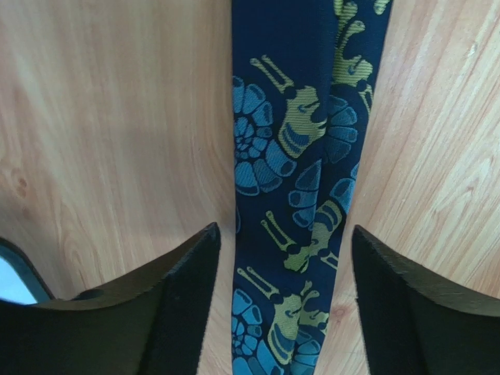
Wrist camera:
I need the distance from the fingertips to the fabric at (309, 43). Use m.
0.080 m.

